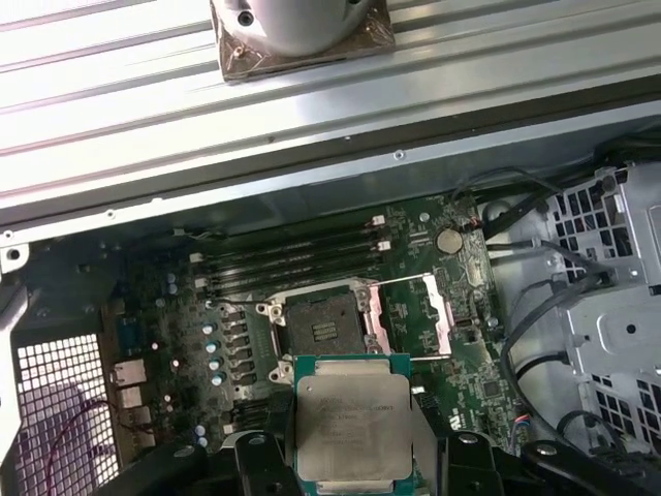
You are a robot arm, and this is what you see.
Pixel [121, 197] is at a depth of 8 inches.
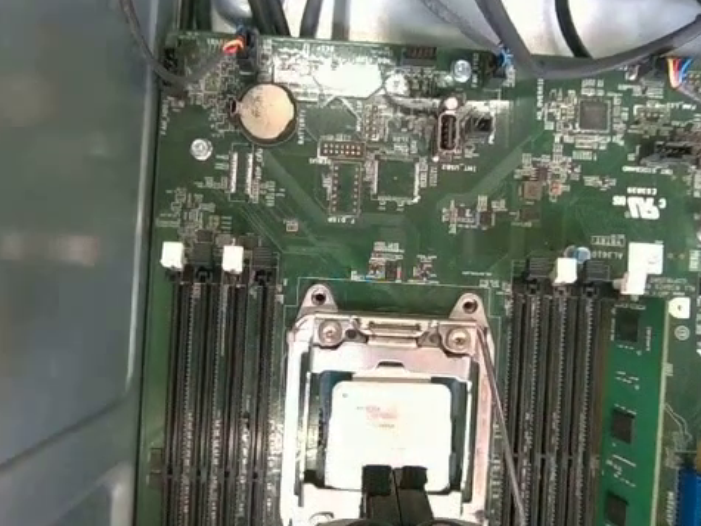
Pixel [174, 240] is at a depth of 9 inches.
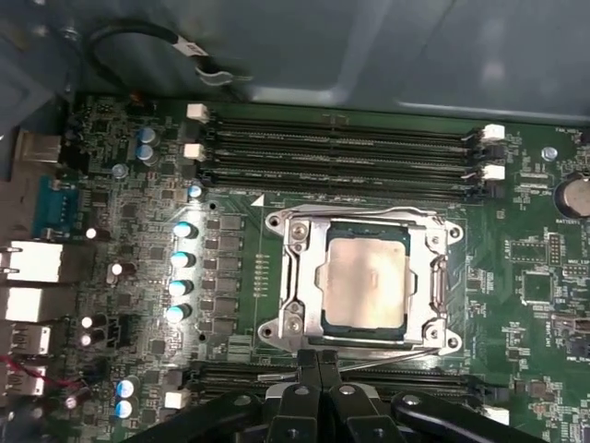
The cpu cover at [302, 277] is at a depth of 7 inches.
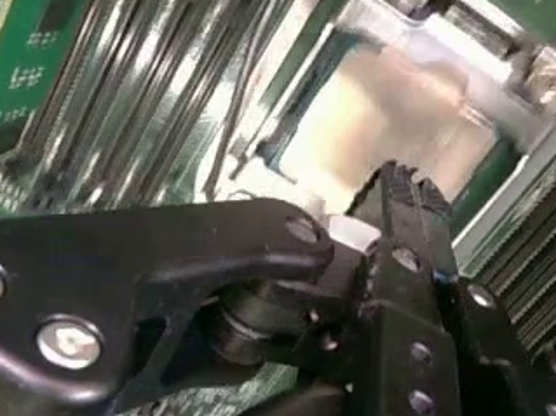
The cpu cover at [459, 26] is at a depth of 6 inches.
